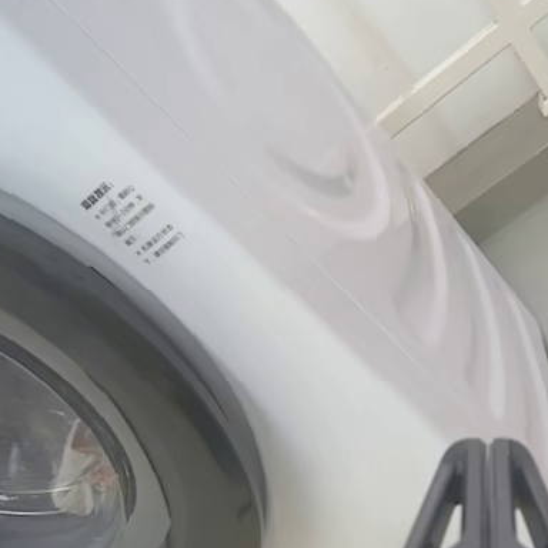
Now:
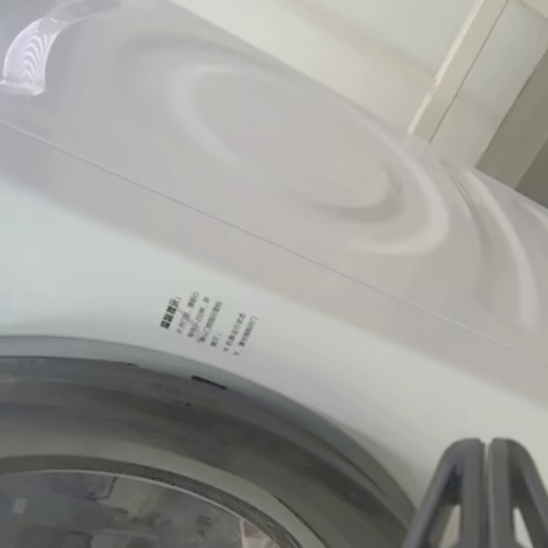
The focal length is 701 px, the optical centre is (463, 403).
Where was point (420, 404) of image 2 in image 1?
[308, 373]
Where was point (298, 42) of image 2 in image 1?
out of view
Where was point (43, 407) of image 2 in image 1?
out of view
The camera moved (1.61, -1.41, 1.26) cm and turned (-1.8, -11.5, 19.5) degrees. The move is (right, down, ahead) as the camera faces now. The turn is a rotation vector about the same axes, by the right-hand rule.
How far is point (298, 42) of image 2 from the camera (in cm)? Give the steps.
Match in image 1: out of view, so can't triangulate
Depth by eye ≈ 127.6 cm
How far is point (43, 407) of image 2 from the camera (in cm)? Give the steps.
Match in image 1: out of view, so can't triangulate
Depth by eye ≈ 39.8 cm
